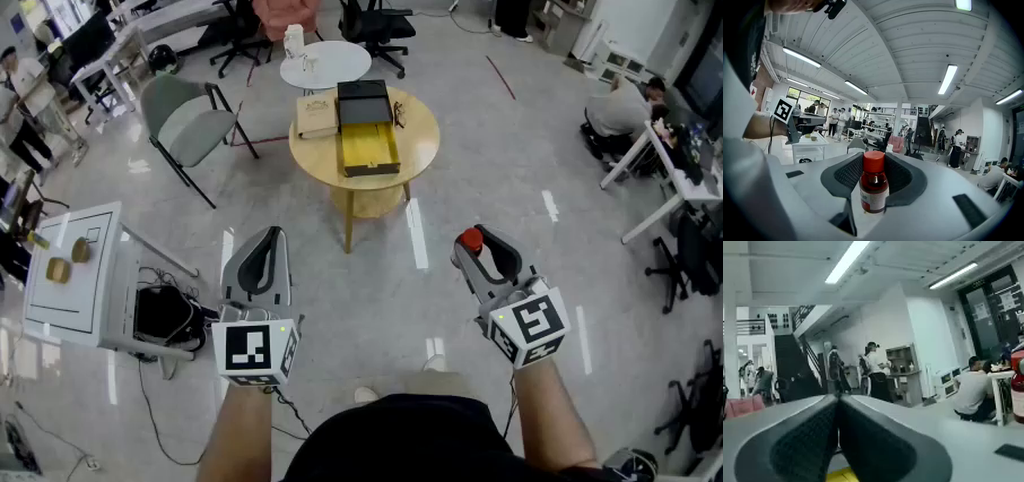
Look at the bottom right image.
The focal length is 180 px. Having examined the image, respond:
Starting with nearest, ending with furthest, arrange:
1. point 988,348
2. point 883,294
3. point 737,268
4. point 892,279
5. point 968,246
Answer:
1. point 737,268
2. point 968,246
3. point 892,279
4. point 883,294
5. point 988,348

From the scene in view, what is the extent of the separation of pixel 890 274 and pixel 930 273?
1126 mm

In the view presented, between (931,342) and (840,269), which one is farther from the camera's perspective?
(931,342)

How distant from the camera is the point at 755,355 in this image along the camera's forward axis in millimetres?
7205

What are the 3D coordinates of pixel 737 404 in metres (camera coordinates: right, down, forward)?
(-2.064, 0.826, 2.395)

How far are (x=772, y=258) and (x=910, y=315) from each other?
10.265 ft

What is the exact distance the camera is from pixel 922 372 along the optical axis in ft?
13.58

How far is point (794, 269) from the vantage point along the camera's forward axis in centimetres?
249.9

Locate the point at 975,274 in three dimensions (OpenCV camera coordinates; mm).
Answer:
(2873, -2150, 4279)

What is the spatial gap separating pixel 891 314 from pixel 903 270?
1.15 meters

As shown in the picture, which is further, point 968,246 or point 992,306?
point 992,306

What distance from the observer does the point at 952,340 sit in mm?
4933

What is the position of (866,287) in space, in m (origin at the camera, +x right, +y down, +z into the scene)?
(-0.143, -1.760, 4.033)

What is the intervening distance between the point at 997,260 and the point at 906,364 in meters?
3.56

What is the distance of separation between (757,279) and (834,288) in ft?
5.68

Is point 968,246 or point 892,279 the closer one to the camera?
point 968,246

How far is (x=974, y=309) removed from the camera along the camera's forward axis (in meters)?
5.25

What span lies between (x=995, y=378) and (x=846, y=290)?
304.0 centimetres

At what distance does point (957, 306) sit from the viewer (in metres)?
5.27

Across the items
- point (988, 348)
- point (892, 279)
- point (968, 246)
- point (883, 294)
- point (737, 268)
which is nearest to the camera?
point (737, 268)

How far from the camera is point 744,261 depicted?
1649 millimetres

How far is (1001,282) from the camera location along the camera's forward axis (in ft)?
14.37

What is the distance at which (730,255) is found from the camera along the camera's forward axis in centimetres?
160.2
